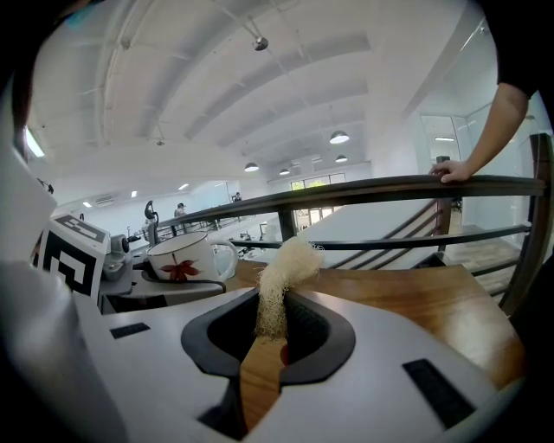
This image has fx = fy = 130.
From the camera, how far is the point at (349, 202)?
Its depth is about 15.9 inches.
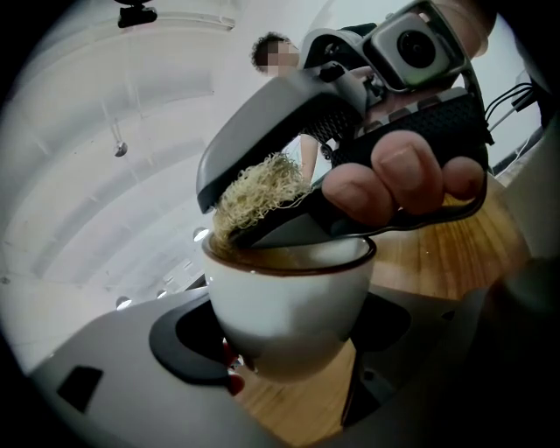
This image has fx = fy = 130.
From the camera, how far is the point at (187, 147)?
Its depth is about 94.9 inches.
